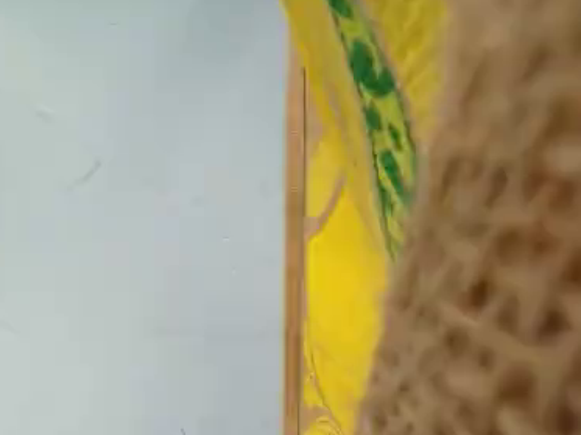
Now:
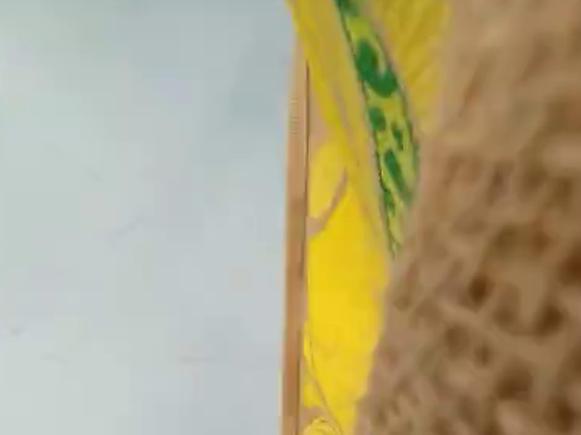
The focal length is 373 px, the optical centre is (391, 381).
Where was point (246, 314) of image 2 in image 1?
[224, 279]
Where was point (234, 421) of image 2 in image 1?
[215, 400]
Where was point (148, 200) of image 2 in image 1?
[105, 144]
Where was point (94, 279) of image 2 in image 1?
[49, 239]
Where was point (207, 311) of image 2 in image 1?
[180, 275]
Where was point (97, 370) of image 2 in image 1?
[60, 343]
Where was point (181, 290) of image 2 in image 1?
[148, 251]
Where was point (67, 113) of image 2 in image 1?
[10, 42]
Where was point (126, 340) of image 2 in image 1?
[90, 309]
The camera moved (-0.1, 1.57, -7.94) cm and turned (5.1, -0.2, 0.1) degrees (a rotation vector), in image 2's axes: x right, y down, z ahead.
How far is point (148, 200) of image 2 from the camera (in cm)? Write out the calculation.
Match in image 1: (105, 144)
Lens distortion: too large to triangulate
Depth by eye ≈ 75.2 cm
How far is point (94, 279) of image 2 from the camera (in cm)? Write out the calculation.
Match in image 1: (49, 239)
Lens distortion: too large to triangulate
Depth by eye ≈ 75.8 cm
